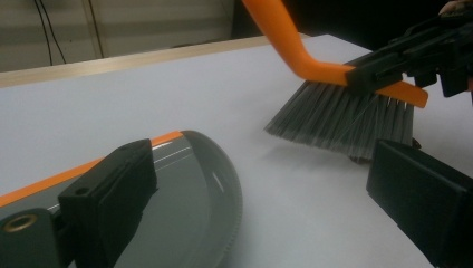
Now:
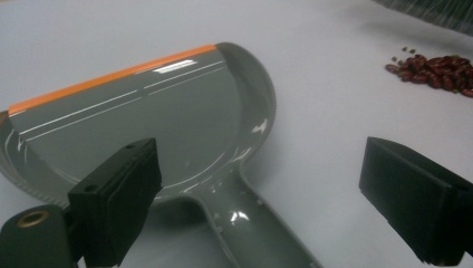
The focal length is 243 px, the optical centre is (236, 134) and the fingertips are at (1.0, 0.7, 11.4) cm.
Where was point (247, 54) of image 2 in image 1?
[209, 140]
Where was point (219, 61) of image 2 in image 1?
[186, 147]
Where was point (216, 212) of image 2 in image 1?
out of view
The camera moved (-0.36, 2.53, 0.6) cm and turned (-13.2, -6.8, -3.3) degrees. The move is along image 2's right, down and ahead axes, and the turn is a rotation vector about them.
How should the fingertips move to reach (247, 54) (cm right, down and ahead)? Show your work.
Same point in image 1: (209, 140)
Lens distortion: small
Without the rotation = (209, 140) rotated by (13.2, 6.8, 3.3) degrees = (239, 83)
Disparity in y = 83 - 54 = 29 px
Pixels from centre = 83 - 134 = -51 px
Depth = (focal length * move down - pixels from centre * move ahead) / disparity = (243 * 2.53 - (-51) * 0.6) / 29 = (614.79 - (-30.6)) / 29 = 645.39 / 29 = 22.3 cm
Right of the camera = (x - centre x) * depth / focal length = (247 - 236) * 22.3 / 243 = 1.0 cm
Down from the camera = (y - centre y) * depth / focal length = (54 - 134) * 22.3 / 243 = -7.3 cm
From the fingertips = (right, down, depth) - fingertips = (1.0, -7.3, 22.3) - (1.0, 0.7, 11.4) = (0.0, -8.0, 10.9) cm
Would the fingertips close on that exact spot? no
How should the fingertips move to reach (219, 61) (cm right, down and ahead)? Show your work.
Same point in image 1: (186, 147)
Lens distortion: small
Without the rotation = (186, 147) rotated by (13.2, 6.8, 3.3) degrees = (216, 89)
Disparity in y = 89 - 61 = 28 px
Pixels from centre = 89 - 134 = -45 px
Depth = (focal length * move down - pixels from centre * move ahead) / disparity = (243 * 2.53 - (-45) * 0.6) / 28 = (614.79 - (-27)) / 28 = 641.79 / 28 = 22.9 cm
Right of the camera = (x - centre x) * depth / focal length = (219 - 236) * 22.9 / 243 = -1.6 cm
Down from the camera = (y - centre y) * depth / focal length = (61 - 134) * 22.9 / 243 = -6.9 cm
From the fingertips = (right, down, depth) - fingertips = (-1.6, -6.9, 22.9) - (1.0, 0.7, 11.4) = (-2.6, -7.6, 11.5) cm
Would the fingertips close on that exact spot? no
